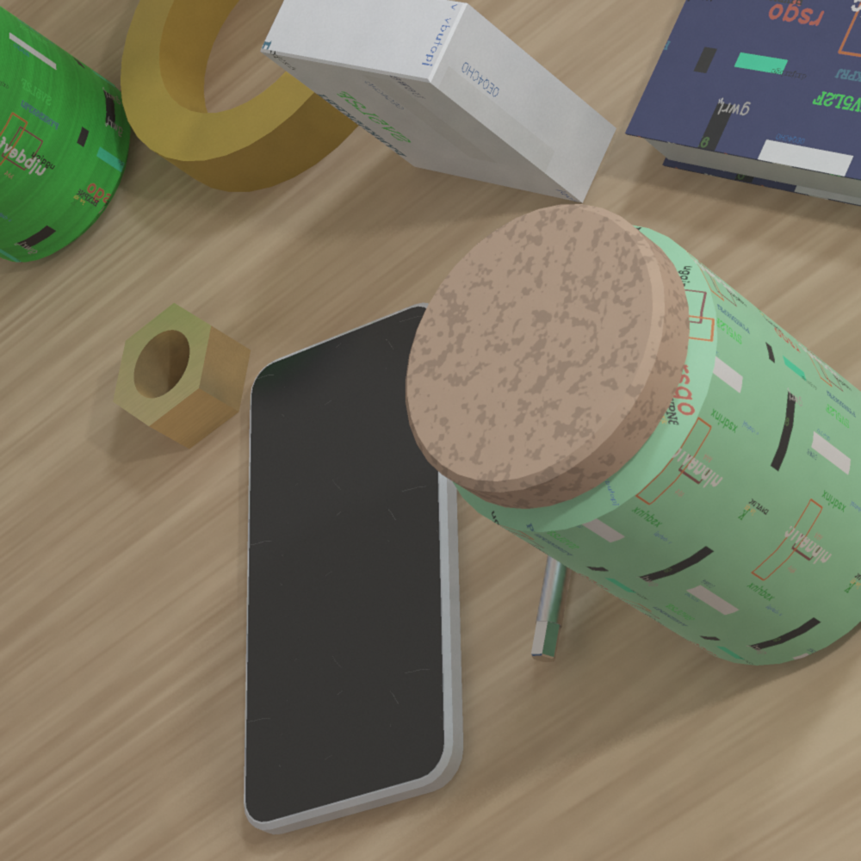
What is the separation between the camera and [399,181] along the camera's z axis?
87.2 cm

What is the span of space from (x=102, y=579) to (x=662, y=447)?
31.4 cm

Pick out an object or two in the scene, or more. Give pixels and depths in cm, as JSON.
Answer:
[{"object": "nut", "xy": [199, 384], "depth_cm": 86.2}, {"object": "jar", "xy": [646, 431], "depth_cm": 61.6}]

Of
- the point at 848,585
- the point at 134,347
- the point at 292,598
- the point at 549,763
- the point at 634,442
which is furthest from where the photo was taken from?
the point at 134,347

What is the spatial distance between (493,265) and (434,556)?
159mm

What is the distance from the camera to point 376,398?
82.8 centimetres

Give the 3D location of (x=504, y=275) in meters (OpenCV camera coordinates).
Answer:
(0.018, -0.037, 0.647)

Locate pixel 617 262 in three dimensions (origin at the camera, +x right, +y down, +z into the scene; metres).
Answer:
(0.044, -0.039, 0.626)

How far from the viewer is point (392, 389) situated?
826mm

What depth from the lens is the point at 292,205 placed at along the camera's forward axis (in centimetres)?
89.9

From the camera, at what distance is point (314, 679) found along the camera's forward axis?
0.799m

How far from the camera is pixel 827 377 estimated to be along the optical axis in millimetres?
677

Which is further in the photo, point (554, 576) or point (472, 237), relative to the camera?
point (472, 237)

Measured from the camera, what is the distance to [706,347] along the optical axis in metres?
0.624

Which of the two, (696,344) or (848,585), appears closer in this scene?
(696,344)

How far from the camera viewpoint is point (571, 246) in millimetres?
637

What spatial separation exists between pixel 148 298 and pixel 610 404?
13.63 inches

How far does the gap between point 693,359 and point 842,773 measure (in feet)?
0.428
